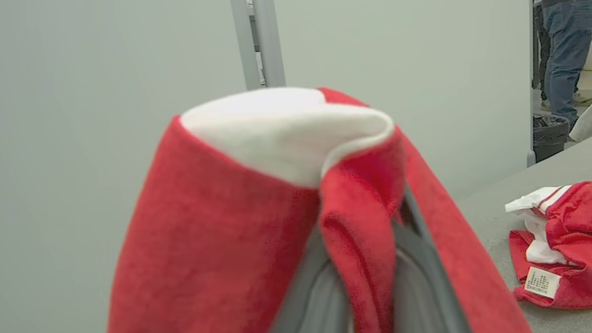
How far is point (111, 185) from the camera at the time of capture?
2.200 ft

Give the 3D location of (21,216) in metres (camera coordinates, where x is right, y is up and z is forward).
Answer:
(-0.377, -0.069, 0.613)

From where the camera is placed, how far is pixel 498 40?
1.18 metres

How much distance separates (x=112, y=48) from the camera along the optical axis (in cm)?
64.3

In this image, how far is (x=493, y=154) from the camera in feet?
4.07

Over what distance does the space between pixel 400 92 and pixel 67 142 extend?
27.41 inches

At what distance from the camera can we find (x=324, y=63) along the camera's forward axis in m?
0.85

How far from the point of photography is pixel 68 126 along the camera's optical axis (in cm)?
62.8

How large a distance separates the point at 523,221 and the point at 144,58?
64.1cm

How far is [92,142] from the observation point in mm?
648

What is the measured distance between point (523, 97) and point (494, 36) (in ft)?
0.79

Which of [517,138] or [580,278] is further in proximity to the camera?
[517,138]

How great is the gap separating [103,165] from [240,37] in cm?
31.3

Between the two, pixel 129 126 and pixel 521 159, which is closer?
pixel 129 126

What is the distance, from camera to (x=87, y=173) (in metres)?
0.65

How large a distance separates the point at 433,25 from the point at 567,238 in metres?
0.74

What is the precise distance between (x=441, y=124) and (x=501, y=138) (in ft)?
1.09

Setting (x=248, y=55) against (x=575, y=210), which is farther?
(x=248, y=55)

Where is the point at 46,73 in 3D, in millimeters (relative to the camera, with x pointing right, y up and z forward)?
(-343, 129, 604)

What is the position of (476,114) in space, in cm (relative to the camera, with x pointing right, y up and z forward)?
(55.0, 15.9, 116.1)

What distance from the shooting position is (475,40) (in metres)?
1.12

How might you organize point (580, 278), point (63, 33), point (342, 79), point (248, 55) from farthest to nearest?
point (342, 79) > point (248, 55) > point (63, 33) > point (580, 278)

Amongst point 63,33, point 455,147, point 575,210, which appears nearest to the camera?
point 575,210
